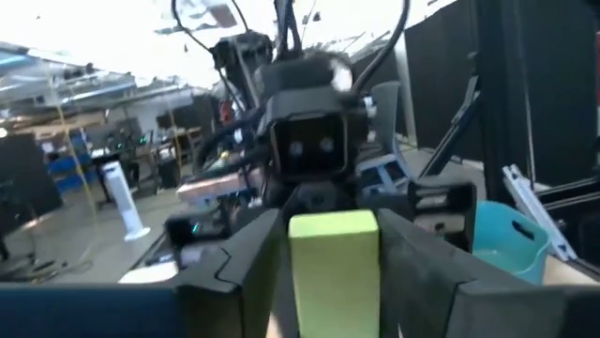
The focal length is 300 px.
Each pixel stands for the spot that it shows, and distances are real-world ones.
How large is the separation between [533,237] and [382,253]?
0.388 meters

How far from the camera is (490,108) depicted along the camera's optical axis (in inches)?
18.51

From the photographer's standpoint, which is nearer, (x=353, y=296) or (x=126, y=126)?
(x=353, y=296)

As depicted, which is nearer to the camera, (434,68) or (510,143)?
(510,143)

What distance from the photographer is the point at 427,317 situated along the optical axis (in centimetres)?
7.2

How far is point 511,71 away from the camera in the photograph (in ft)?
1.514

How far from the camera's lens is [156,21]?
166.22 inches

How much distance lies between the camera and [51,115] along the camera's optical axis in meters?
4.356

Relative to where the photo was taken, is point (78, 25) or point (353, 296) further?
point (78, 25)

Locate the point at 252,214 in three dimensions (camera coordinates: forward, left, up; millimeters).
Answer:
(163, 26, -23)

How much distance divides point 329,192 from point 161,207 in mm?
4636

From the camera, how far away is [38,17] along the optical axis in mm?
3665

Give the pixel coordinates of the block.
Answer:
(333, 253)

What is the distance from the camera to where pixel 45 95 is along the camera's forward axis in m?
4.306

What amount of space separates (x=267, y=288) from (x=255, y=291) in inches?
0.58

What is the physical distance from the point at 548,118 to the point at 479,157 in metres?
2.260

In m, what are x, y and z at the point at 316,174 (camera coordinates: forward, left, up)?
(0.177, -0.008, -0.001)

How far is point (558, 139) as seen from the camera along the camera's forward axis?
2151 millimetres
